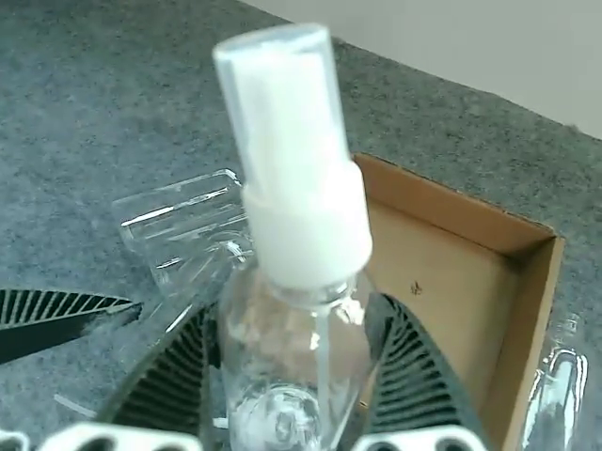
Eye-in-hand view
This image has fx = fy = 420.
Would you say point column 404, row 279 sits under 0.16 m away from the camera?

No

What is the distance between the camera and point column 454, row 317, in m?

About 0.283 m

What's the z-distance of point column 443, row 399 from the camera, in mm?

About 84 mm

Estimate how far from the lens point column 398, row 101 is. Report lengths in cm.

About 39.8 cm

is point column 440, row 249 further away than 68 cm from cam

No

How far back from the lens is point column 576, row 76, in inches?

About 13.9 in

